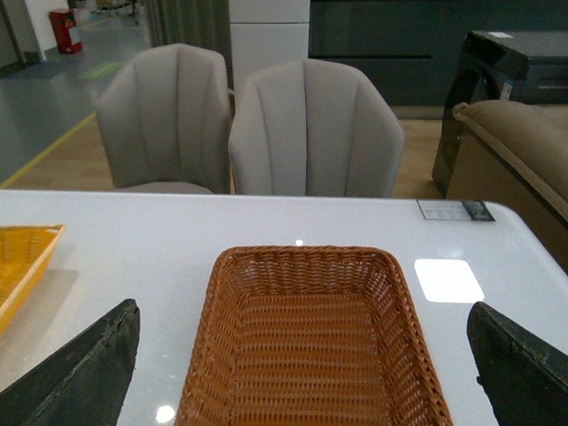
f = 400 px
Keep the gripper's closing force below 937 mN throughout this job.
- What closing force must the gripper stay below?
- 937 mN
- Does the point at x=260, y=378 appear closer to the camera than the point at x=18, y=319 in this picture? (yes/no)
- yes
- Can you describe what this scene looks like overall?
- An empty brown woven basket sits on a white table, with part of an orange-yellow container at the left edge and dark gripper fingers at both lower sides. Behind the table are two grey chairs with rounded, channelled backs. Further back are cabinets, a dark machine-like object and a small red object on the floor.
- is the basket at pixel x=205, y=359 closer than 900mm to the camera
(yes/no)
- yes
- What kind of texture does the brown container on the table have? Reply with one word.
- Woven
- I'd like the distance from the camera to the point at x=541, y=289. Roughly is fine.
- From where the picture was taken, the point at x=541, y=289 is about 618mm away.
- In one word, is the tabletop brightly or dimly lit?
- Brightly
